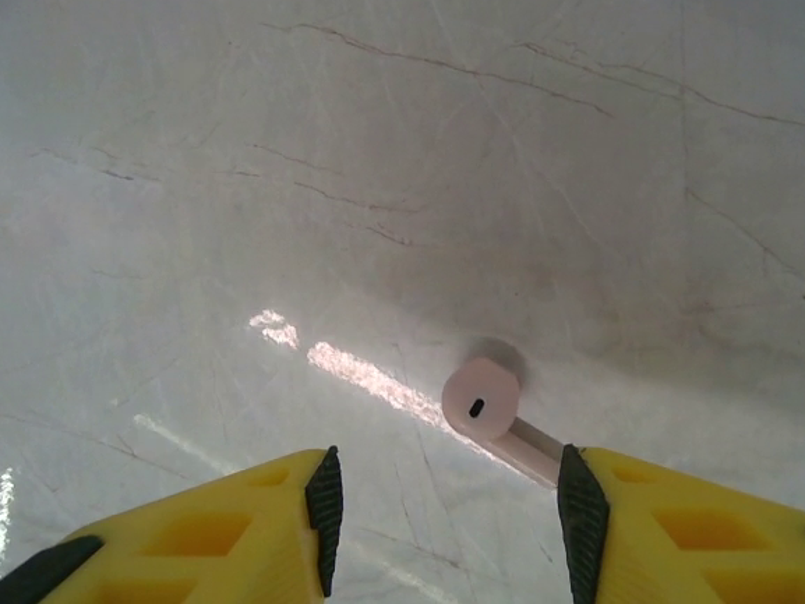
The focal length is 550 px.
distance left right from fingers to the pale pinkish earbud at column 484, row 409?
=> right by 0.7 centimetres
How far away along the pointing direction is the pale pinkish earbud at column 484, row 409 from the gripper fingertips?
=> around 1.9 centimetres
